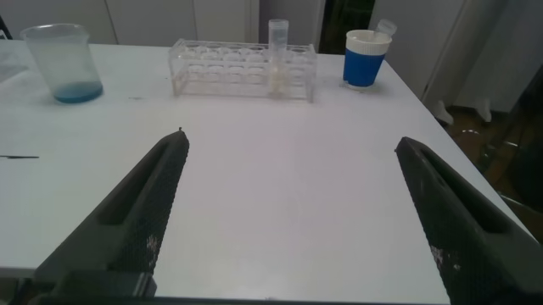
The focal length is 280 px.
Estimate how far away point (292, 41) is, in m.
1.24
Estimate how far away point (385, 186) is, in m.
0.32
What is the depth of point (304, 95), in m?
0.49
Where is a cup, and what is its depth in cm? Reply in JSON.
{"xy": [368, 42], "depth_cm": 45.4}
